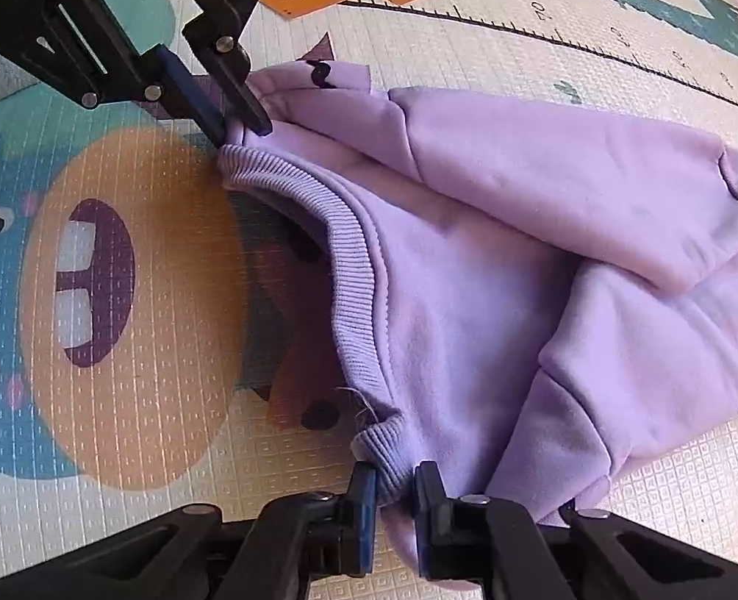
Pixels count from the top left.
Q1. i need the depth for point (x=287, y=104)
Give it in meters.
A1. 0.251 meters

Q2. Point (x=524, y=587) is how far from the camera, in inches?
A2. 2.4 inches

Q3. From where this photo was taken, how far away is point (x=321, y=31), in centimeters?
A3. 32.8 centimeters

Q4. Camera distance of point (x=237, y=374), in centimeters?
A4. 21.5 centimeters

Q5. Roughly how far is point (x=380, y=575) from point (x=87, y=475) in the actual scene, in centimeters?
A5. 11.9 centimeters

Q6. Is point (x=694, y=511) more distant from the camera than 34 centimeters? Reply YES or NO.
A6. NO

